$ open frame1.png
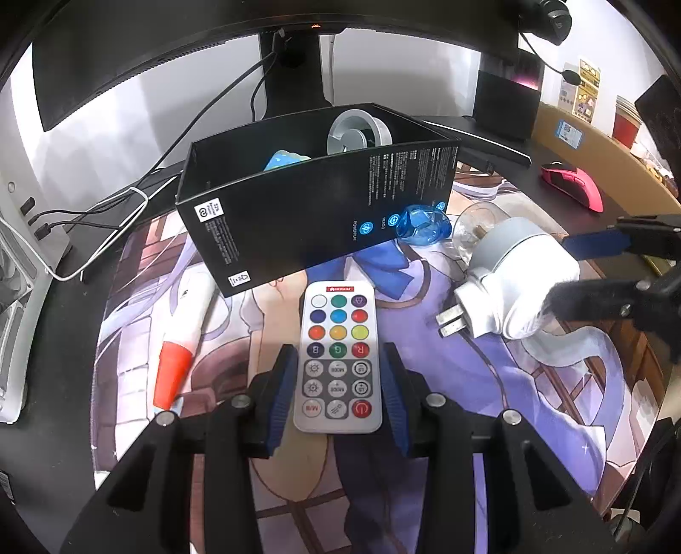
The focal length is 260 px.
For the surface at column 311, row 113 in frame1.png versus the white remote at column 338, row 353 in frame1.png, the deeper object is the surface at column 311, row 113 in frame1.png.
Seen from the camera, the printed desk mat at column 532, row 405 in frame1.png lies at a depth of 10.2 centimetres.
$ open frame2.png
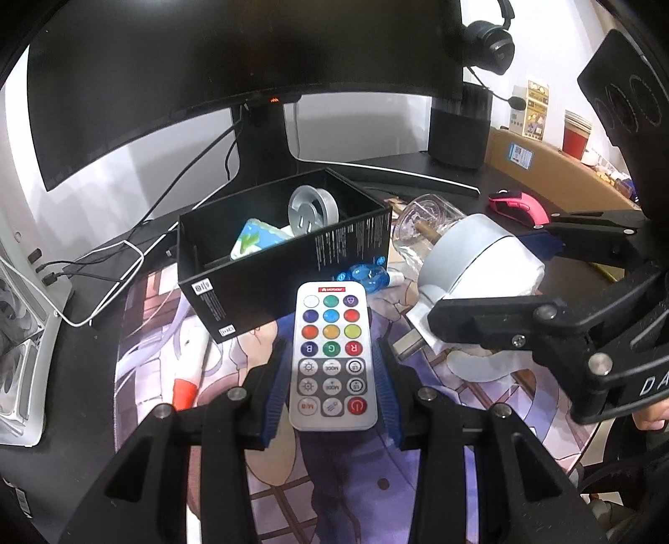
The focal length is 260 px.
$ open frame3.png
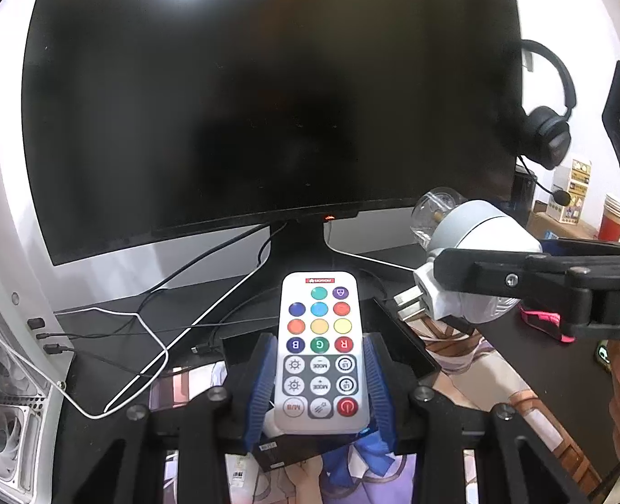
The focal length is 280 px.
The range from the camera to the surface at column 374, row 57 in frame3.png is 21.4 centimetres.
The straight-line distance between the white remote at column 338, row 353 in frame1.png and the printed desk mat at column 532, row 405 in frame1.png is 11.3 centimetres.
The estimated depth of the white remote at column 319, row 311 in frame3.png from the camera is 13.5 centimetres.
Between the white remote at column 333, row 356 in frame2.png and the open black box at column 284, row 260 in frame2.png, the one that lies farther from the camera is the open black box.
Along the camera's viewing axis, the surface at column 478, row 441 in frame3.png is 5.7 centimetres out.
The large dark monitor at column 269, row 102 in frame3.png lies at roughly 21.2 centimetres from the camera.
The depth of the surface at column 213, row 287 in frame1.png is 15.0 centimetres.
